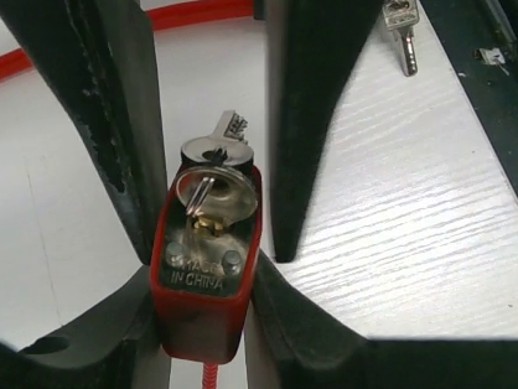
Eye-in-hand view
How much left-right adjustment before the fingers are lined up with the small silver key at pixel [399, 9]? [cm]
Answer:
Close to 10 centimetres to the right.
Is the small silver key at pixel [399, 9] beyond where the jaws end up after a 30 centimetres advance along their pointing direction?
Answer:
Nope.
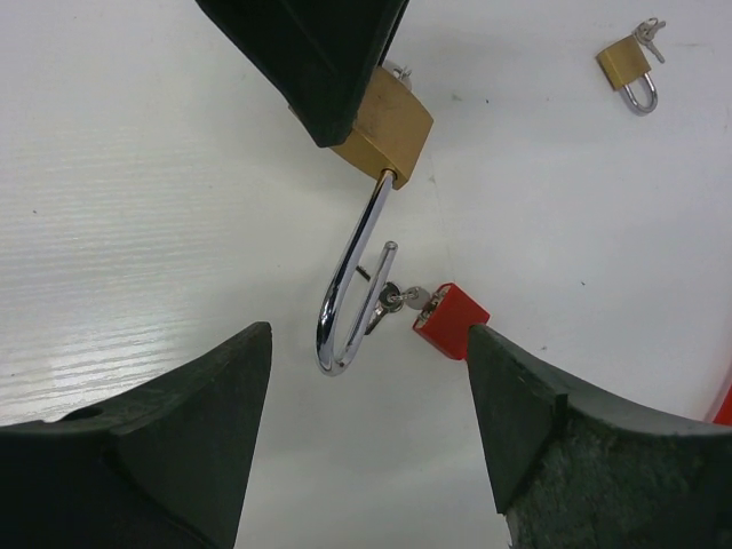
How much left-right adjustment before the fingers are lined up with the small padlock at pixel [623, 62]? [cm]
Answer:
Close to 19 centimetres to the right.
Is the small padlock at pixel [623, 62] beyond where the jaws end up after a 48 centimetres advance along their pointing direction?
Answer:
Nope.
